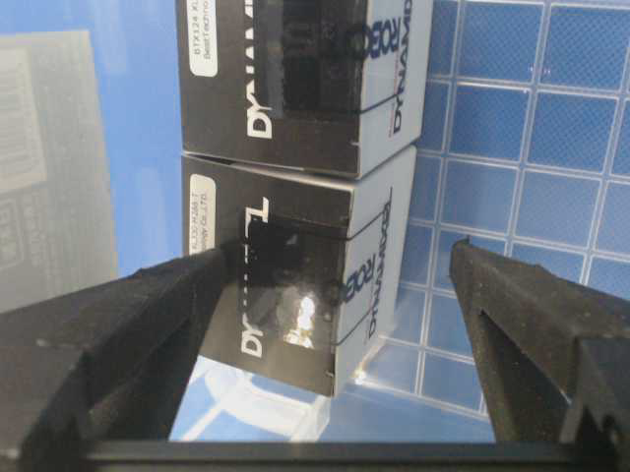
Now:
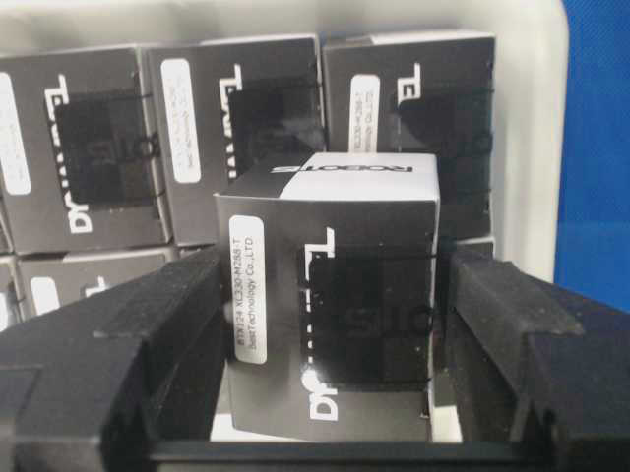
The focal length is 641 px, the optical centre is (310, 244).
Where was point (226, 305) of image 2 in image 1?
moved
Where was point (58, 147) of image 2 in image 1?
out of view
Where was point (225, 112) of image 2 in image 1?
out of view
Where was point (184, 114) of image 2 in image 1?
out of view
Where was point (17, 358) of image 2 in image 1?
on the gripper
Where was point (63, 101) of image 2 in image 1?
out of view
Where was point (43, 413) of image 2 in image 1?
on the gripper
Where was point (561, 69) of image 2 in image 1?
out of view
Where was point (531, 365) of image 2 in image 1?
on the gripper
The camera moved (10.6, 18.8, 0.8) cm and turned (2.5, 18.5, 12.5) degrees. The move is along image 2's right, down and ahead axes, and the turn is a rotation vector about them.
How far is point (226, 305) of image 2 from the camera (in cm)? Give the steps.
Same point in image 1: it moved, so can't triangulate
Estimated depth ≈ 14.0 cm
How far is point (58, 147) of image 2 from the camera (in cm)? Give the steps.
Same point in image 1: out of view, so can't triangulate
Estimated depth ≈ 18.6 cm
